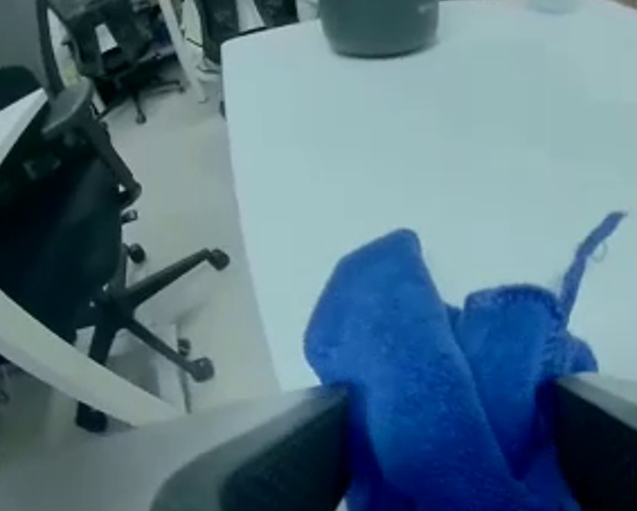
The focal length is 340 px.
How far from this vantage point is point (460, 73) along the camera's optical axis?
0.272 metres

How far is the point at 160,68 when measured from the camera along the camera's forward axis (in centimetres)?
263.7

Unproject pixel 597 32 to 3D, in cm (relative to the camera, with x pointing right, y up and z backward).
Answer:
(37.8, 32.5, -30.9)

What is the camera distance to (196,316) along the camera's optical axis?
3.700 feet

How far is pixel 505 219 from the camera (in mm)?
158

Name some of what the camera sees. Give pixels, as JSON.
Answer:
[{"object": "blue cloth", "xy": [460, 476]}]

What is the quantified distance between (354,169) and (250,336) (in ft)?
2.956

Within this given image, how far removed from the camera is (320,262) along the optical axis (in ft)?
0.565

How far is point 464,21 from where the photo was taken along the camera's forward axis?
0.373 meters

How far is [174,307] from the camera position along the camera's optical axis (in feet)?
3.836

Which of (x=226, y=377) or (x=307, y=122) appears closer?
(x=307, y=122)

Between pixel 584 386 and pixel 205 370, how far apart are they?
103.3 centimetres

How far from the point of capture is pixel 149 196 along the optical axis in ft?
5.225

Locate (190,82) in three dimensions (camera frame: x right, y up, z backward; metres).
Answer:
(-0.971, 1.177, -2.316)

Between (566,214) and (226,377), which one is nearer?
(566,214)

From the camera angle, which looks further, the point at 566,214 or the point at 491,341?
the point at 566,214

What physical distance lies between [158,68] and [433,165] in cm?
320.0

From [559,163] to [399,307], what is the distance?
0.518 ft
